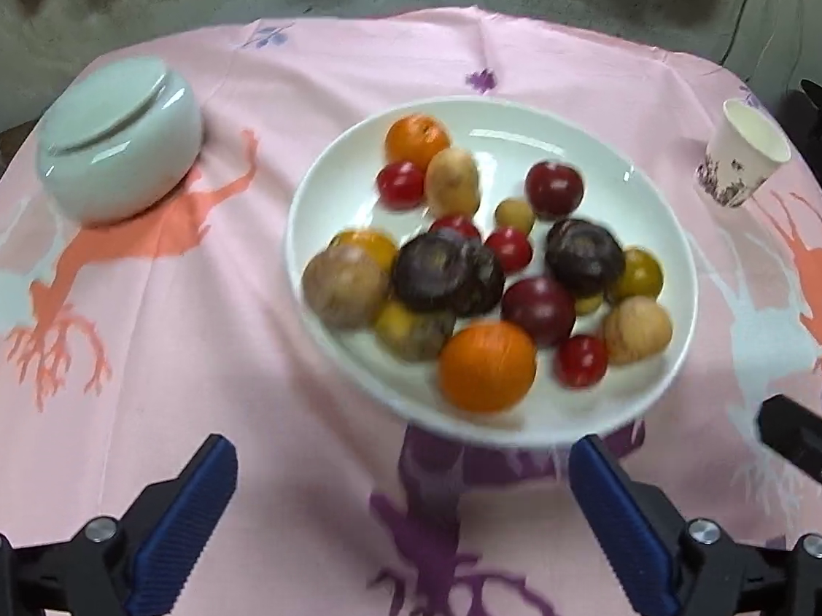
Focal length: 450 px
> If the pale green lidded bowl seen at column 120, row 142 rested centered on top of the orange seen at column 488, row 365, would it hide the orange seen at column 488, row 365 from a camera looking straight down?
Yes.
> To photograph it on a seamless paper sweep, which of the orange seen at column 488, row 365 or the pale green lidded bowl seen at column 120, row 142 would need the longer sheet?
The pale green lidded bowl.
